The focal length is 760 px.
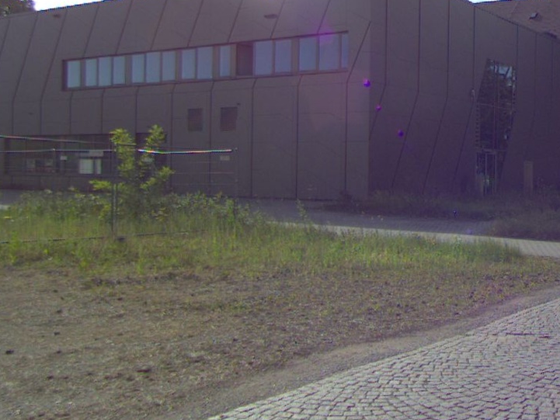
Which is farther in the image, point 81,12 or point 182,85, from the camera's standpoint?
point 81,12

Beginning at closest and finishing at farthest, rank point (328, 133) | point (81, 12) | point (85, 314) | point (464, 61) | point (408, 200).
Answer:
1. point (85, 314)
2. point (408, 200)
3. point (328, 133)
4. point (464, 61)
5. point (81, 12)

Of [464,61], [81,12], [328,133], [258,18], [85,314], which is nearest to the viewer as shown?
[85,314]

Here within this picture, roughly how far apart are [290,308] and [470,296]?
2243 mm

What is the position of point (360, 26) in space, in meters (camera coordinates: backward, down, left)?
(-32.11, -7.43, -3.37)

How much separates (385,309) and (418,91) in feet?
92.2

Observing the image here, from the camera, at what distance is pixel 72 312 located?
829cm

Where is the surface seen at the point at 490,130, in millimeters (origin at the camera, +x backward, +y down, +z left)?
(-41158, -4203, -11613)

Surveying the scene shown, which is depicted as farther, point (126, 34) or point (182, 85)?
point (126, 34)

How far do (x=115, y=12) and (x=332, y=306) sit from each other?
36.7m

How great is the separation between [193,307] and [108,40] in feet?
119

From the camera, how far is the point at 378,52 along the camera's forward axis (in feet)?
106

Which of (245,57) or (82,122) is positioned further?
(82,122)

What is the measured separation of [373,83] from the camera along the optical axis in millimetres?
32436

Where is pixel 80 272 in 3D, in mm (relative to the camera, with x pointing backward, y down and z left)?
(-10962, 779, 2568)

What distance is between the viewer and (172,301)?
882 cm

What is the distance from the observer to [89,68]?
149 feet

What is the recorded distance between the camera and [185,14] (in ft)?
128

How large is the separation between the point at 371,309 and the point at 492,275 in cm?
342

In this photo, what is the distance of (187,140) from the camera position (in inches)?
1544

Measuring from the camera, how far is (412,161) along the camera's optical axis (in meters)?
34.7

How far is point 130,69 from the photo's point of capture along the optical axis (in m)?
42.8

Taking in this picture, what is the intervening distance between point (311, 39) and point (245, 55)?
650 centimetres
